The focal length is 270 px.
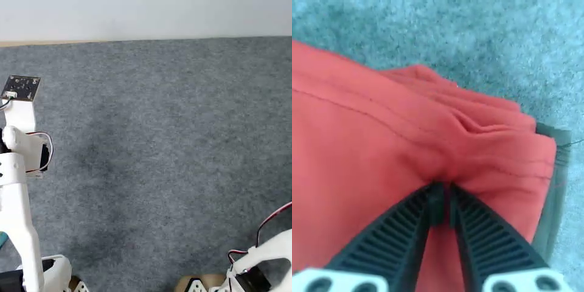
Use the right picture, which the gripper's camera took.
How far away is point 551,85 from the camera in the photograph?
16.9 cm

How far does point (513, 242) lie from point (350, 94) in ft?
0.297

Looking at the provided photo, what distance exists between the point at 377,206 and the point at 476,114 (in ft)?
0.208

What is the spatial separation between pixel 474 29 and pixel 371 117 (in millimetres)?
84

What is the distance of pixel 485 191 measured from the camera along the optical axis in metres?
0.130

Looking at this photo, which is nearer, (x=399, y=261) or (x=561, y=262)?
(x=399, y=261)

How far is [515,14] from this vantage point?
0.165m

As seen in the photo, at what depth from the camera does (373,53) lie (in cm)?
15.3

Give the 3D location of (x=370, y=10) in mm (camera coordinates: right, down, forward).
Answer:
(-36, -74, 154)

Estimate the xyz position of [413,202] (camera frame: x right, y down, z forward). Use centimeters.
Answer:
(-1.0, 2.4, 11.6)

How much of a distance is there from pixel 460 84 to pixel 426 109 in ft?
0.138

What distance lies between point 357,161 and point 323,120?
0.89 inches

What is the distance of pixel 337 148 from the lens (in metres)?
0.126

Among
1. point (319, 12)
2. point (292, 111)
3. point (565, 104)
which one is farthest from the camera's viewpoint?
point (565, 104)

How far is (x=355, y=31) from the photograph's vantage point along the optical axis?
153 mm

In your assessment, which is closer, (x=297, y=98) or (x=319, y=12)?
(x=297, y=98)

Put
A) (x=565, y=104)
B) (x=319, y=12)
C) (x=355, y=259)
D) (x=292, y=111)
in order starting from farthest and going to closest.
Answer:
(x=565, y=104), (x=319, y=12), (x=292, y=111), (x=355, y=259)

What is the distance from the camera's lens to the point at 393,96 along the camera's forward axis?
126 millimetres

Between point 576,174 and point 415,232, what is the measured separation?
0.407 feet

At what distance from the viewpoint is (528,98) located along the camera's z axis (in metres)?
0.167

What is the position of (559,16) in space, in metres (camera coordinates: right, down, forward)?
(0.077, -0.083, 0.169)

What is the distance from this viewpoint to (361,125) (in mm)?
126

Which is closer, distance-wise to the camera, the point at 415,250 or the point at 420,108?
the point at 415,250
